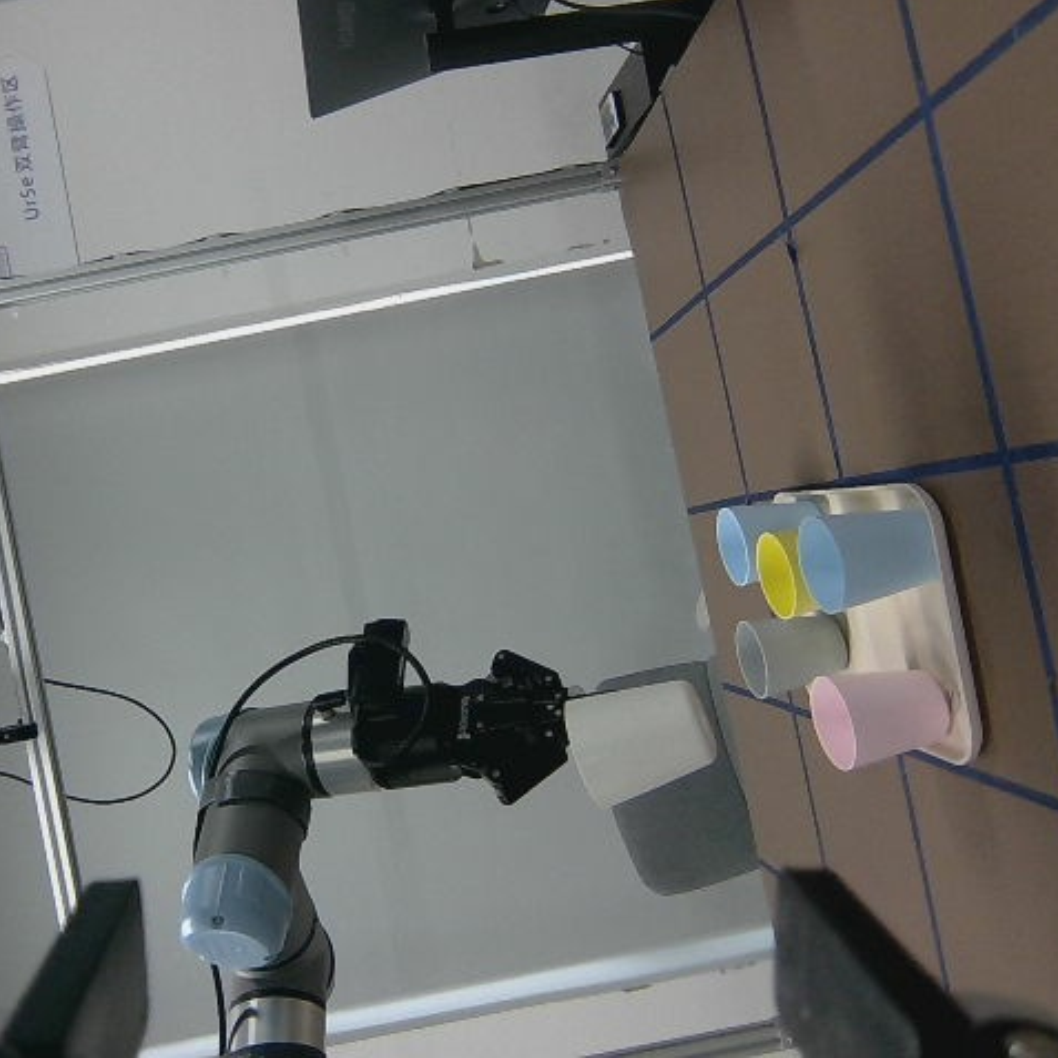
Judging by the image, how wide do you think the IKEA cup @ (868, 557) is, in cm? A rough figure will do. 6 cm
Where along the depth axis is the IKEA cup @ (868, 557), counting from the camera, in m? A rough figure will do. 0.75 m
